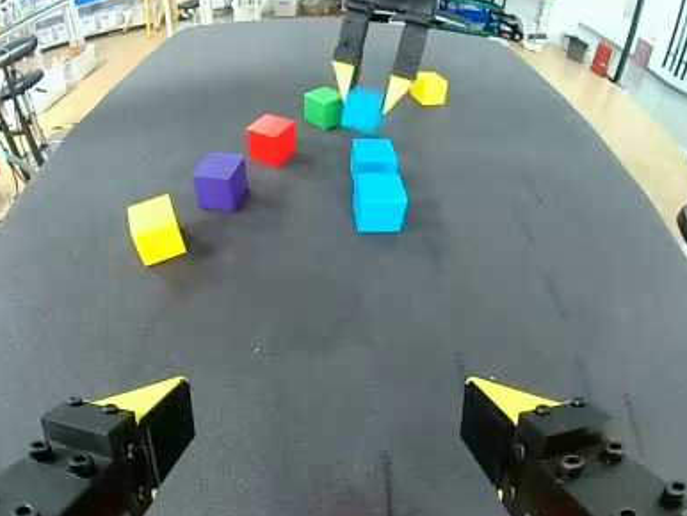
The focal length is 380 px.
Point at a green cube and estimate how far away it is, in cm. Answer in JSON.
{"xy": [323, 104], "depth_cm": 32.7}
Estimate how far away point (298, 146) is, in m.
0.33
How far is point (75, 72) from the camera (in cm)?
231.8
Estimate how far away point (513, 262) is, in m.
0.25
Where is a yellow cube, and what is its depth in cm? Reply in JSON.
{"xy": [153, 221], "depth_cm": 21.2}
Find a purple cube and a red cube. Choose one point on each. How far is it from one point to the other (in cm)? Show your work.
Purple cube: pixel (219, 175), depth ~ 24.4 cm
Red cube: pixel (271, 136), depth ~ 28.2 cm
Difference in the image plane ~ 4.8 cm
Depth difference = 28.2 - 24.4 = 3.8 cm
Straight-line distance = sqrt(difference in the image plane**2 + depth difference**2) = sqrt(4.8**2 + 3.8**2) = 6.1 cm
